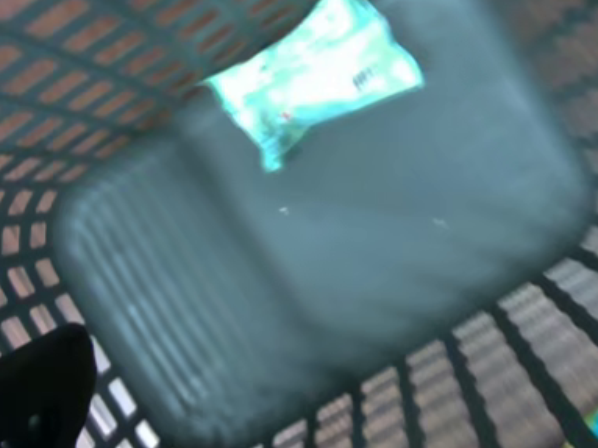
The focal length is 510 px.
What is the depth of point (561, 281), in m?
0.327
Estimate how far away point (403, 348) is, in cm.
35.6
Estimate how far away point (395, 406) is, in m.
0.322
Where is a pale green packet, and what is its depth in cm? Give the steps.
Position in the image: (338, 66)
Endpoints: (239, 124), (387, 25)
Size in pixels = sqrt((387 - 239)^2 + (124 - 25)^2) = 178 px
Physical size: about 11.2 cm
Depth = focal length * physical size / size in pixels = 510 * 11.2 / 178 = 32.1 cm
